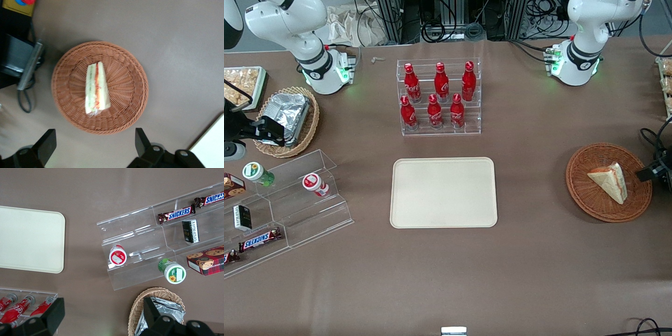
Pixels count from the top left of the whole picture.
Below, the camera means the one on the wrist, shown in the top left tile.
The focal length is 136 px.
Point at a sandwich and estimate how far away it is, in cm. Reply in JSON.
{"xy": [96, 89], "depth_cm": 35.8}
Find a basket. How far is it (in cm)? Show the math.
Location: (134, 105)
Edge pixels: (65, 53), (134, 122)
Size in the image = sqrt((134 - 65)^2 + (122 - 53)^2) = 98 px
Actual size ≈ 28.9 cm
Depth = focal length * actual size / size in the image = 136 * 28.9 / 98 = 40.1 cm
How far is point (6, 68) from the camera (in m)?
0.397
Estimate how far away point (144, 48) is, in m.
0.410
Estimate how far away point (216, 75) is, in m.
0.417
